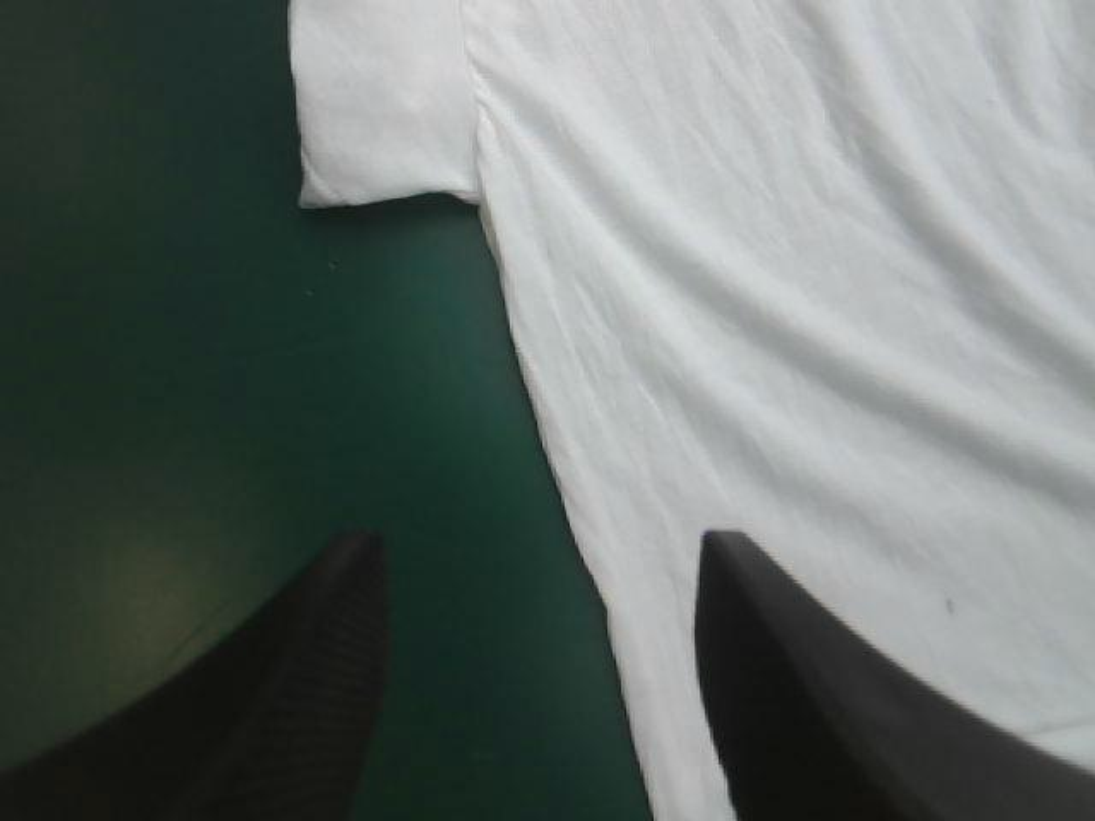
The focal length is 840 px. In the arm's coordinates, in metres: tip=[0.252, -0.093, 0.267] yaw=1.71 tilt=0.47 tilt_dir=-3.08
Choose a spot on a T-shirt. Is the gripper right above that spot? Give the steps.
T-shirt: pixel (789, 226)
Spot straight below the gripper: (527, 509)
Gap right in the image ≈ 0.100 m
Gap up in the image ≈ 0.102 m
Image right, in the arm's axes = (cos(yaw), sin(yaw)) = (cos(1.71), sin(1.71)) = (-0.139, 0.990)
Image up, in the arm's axes = (-sin(yaw), cos(yaw)) = (-0.990, -0.139)
Move = gap right × image right + gap up × image up = 0.100 × (-0.139, 0.990) + 0.102 × (-0.990, -0.139) = (-0.115, 0.085) m
New position = tip + move = (0.252, -0.093) + (-0.115, 0.085) = (0.137, -0.008) m
Distance to move = √((-0.115)² + 0.085²) = 0.143 m
Lined up (within 0.02 m)? 0.143 ≥ 0.02, so no
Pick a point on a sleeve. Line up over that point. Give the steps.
Sleeve: pixel (385, 98)
Spot straight below the gripper: (527, 509)
Gap right in the image ≈ -0.049 m
Gap up in the image ≈ 0.155 m
Image right, in the arm's axes = (cos(yaw), sin(yaw)) = (cos(1.71), sin(1.71)) = (-0.139, 0.990)
Image up, in the arm's axes = (-sin(yaw), cos(yaw)) = (-0.990, -0.139)
Move = gap right × image right + gap up × image up = -0.049 × (-0.139, 0.990) + 0.155 × (-0.990, -0.139) = (-0.147, -0.070) m
New position = tip + move = (0.252, -0.093) + (-0.147, -0.070) = (0.105, -0.163) m
Distance to move = √((-0.147)² + (-0.070)²) = 0.163 m
Lined up already (within 0.02 m)? 0.163 ≥ 0.02, so no
